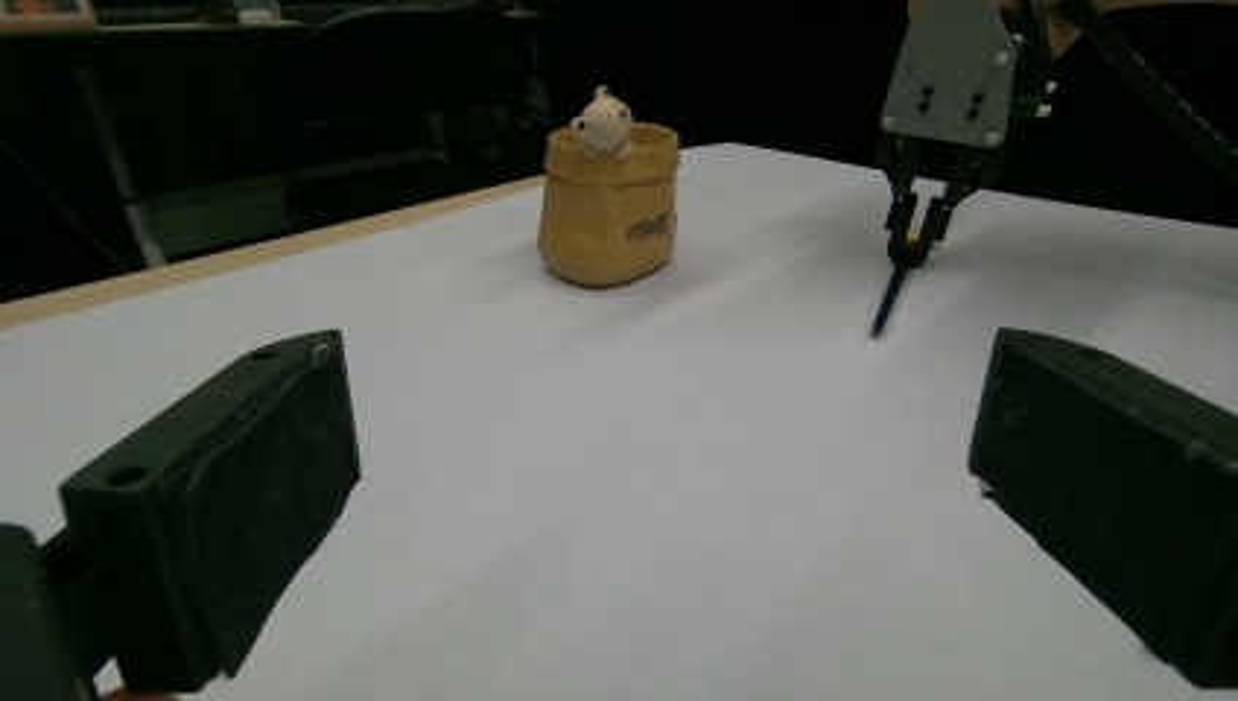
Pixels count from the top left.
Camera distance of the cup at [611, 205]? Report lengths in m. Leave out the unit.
0.342
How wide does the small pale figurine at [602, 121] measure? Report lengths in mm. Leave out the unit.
29
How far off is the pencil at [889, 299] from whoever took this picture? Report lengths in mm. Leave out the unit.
352
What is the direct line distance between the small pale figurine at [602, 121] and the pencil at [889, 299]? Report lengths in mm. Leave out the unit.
184
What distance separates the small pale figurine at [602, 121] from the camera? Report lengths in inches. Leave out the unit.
12.4
